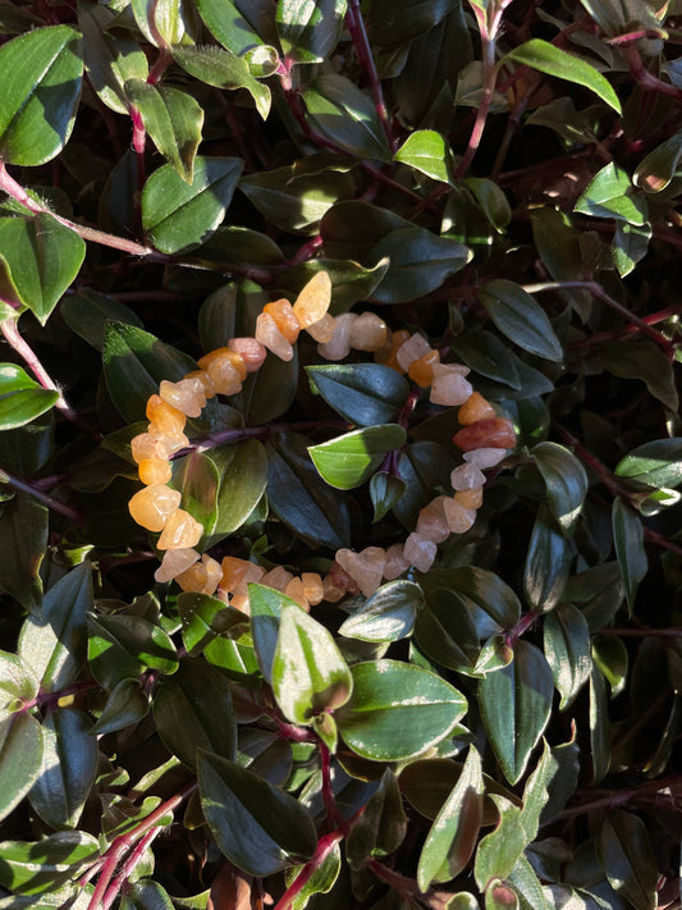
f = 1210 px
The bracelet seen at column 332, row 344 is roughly 2.8 inches across.
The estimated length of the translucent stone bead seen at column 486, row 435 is 0.5 inches.
